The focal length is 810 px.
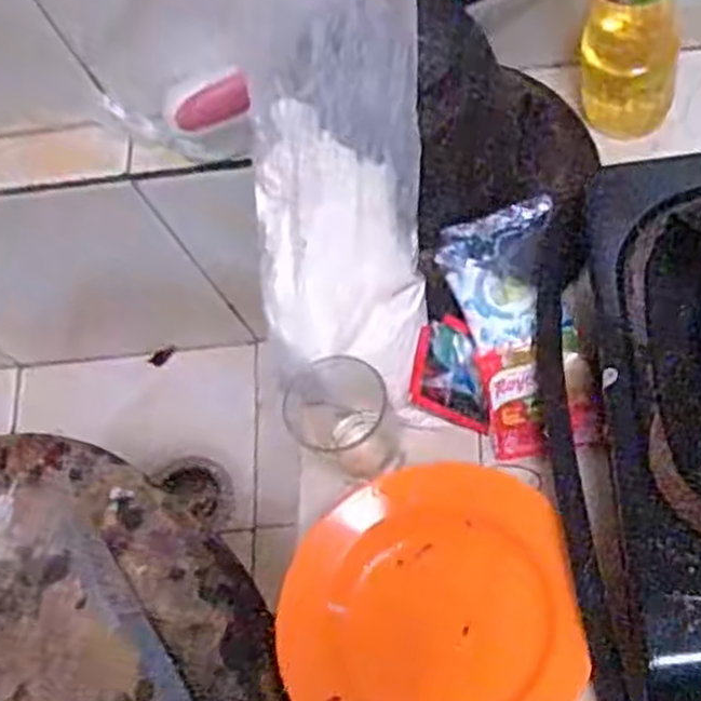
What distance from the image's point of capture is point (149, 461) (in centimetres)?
99.0

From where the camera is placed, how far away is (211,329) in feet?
3.686

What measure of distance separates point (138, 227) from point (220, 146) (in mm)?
254

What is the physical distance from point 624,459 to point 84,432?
74.9 cm

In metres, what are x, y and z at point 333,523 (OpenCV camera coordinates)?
(-0.010, 0.124, 0.571)

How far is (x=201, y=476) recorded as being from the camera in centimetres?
96.3

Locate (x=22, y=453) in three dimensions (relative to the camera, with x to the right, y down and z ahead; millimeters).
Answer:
(-221, 81, 628)

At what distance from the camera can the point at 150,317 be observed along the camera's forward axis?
1093mm

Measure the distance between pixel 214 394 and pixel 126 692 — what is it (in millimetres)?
489

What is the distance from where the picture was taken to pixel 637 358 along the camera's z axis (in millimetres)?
477

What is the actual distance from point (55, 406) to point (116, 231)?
9.19 inches

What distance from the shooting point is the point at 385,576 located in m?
0.557

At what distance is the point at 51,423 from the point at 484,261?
661 millimetres

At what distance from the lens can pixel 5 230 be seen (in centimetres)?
94.0

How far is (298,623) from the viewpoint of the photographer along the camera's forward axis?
0.542m

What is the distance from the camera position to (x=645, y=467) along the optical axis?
45.2 cm

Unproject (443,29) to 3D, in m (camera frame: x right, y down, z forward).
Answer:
(0.069, -0.203, 0.595)
